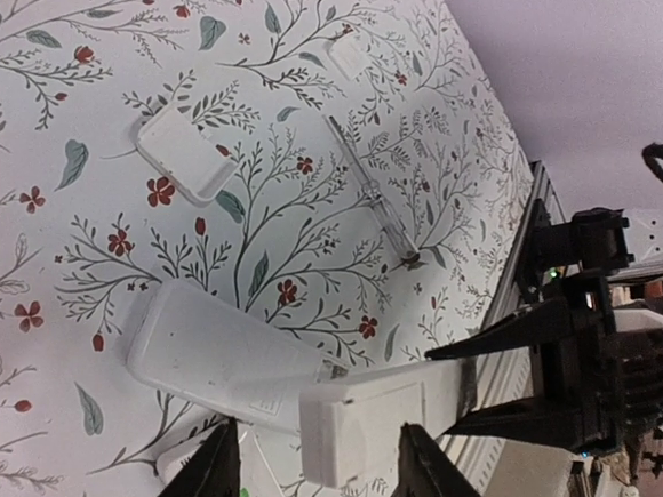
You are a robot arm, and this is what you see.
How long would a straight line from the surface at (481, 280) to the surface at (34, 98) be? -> About 41.9cm.
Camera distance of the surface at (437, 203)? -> About 36.7cm.
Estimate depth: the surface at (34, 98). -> About 14.8cm.
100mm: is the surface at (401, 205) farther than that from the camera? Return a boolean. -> True
